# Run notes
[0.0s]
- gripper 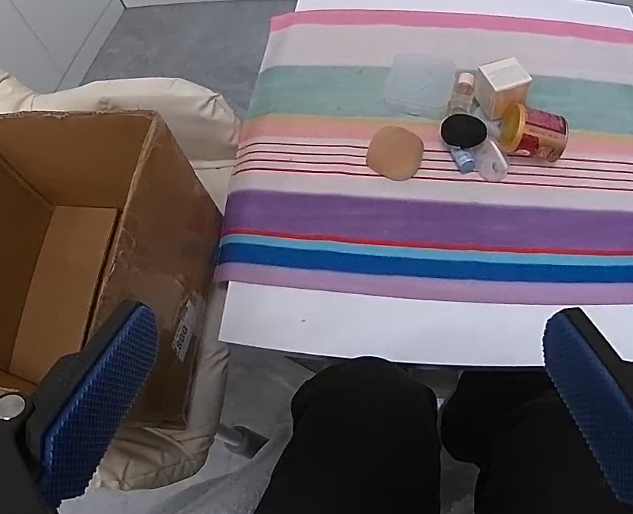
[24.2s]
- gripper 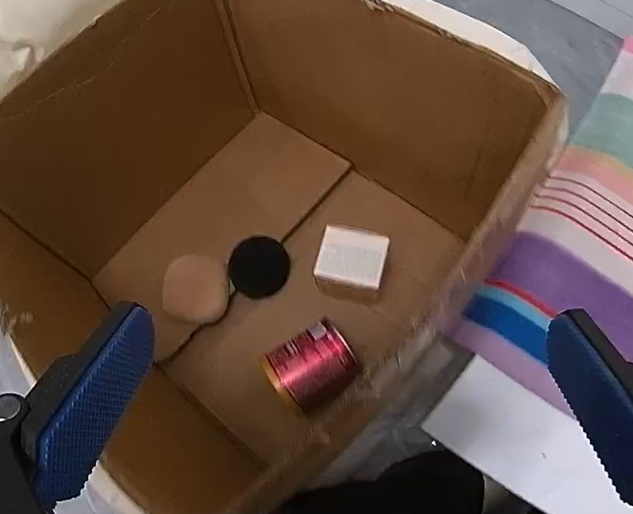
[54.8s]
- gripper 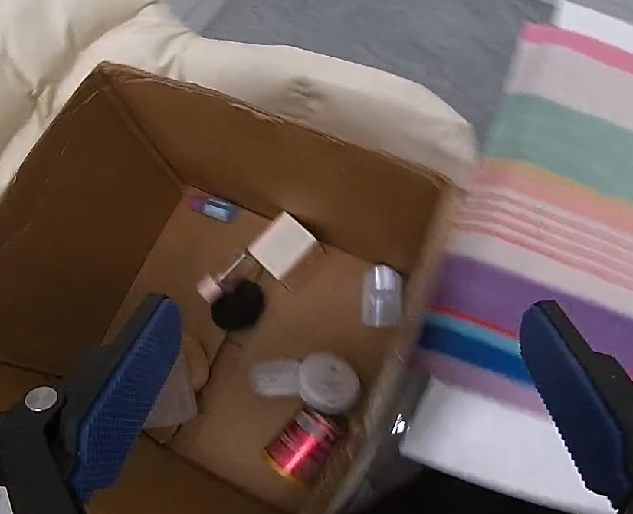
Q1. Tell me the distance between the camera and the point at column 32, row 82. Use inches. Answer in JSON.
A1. {"value_in": 17}

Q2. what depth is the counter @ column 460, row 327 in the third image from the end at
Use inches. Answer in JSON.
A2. {"value_in": 18}

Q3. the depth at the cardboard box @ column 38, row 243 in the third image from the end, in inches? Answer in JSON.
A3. {"value_in": 24}

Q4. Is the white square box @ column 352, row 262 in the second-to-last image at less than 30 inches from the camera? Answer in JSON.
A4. {"value": true}

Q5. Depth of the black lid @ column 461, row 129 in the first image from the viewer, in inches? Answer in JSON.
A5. {"value_in": 20}

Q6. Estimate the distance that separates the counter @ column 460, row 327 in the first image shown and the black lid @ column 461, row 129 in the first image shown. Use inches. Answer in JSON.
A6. {"value_in": 9}

